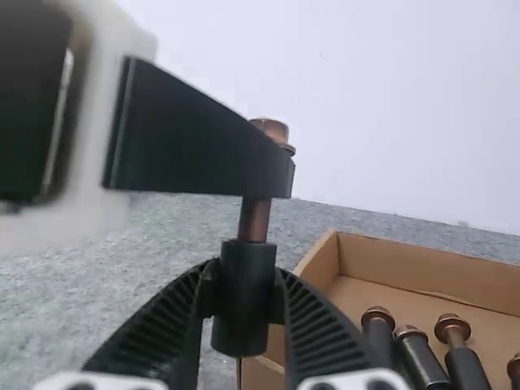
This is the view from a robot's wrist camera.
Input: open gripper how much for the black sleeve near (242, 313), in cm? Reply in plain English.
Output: The black sleeve near (242, 313) is approximately 1.7 cm in width.
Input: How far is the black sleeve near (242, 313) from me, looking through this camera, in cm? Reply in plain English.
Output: The camera is separated from the black sleeve near (242, 313) by 11.4 cm.
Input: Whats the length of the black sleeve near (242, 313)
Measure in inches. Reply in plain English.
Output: The span of the black sleeve near (242, 313) along its longest direction is 1.4 in.
